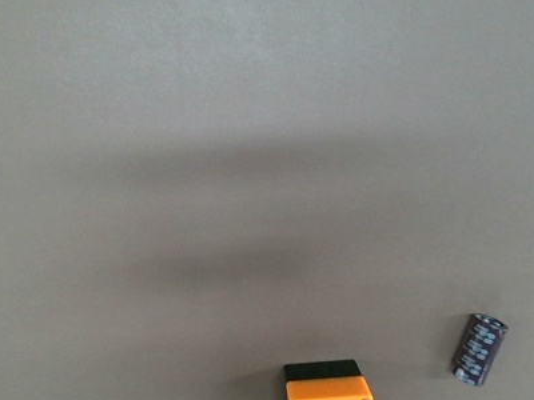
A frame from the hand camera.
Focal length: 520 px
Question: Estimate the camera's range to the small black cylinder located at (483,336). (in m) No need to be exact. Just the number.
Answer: 0.47

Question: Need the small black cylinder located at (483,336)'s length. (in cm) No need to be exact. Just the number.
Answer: 7

